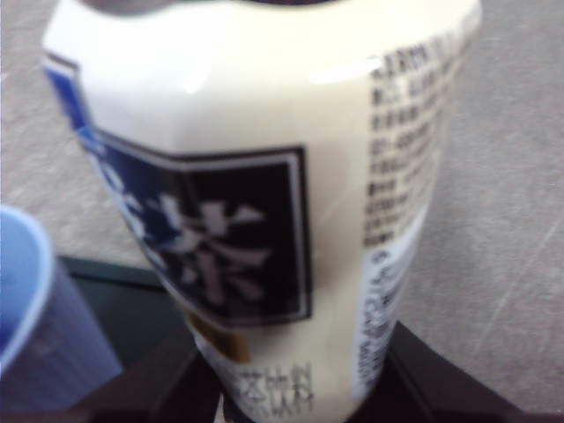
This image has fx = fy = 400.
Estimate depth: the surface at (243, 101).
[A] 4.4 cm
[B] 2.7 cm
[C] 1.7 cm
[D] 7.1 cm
A
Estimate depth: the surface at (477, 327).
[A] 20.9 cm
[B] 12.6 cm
A
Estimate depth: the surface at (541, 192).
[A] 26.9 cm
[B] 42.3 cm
A
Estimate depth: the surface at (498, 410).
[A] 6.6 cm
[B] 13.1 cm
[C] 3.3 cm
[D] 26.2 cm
A
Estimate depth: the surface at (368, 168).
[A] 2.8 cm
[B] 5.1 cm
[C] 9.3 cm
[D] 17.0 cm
B
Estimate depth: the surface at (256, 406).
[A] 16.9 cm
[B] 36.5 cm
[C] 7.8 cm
C
